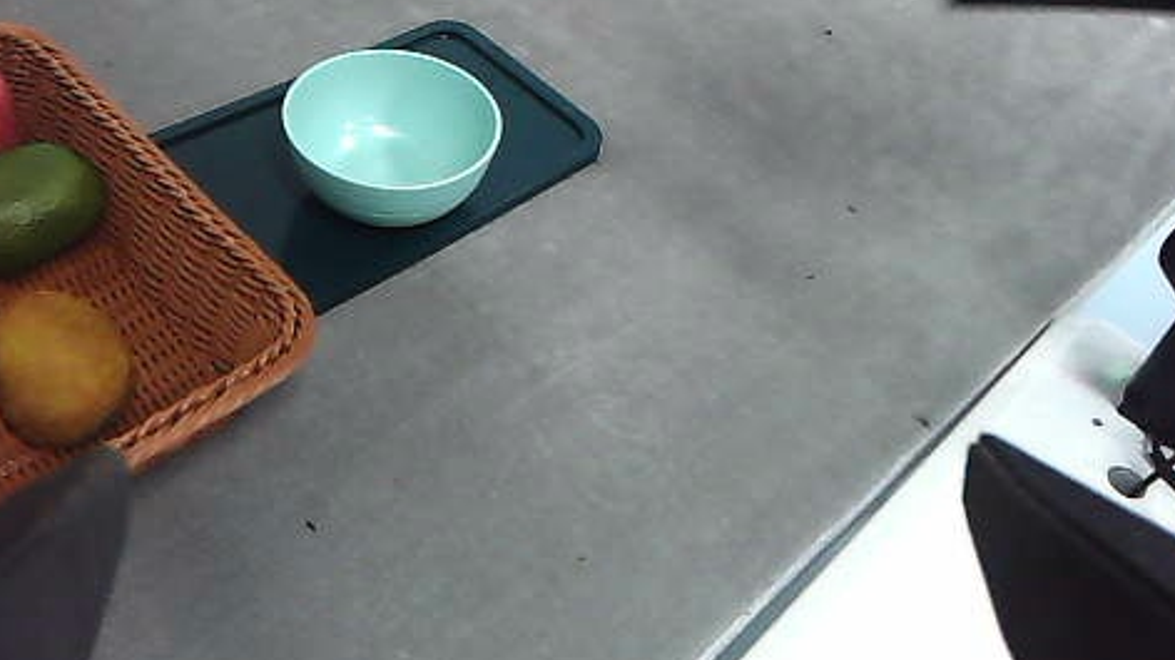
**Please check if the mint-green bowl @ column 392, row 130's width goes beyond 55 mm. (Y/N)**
Y

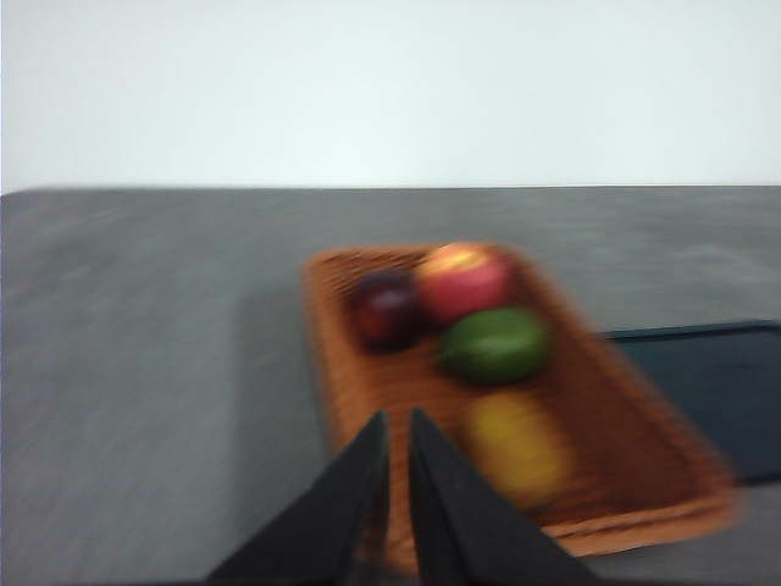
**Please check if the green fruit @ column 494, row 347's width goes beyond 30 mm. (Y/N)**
Y

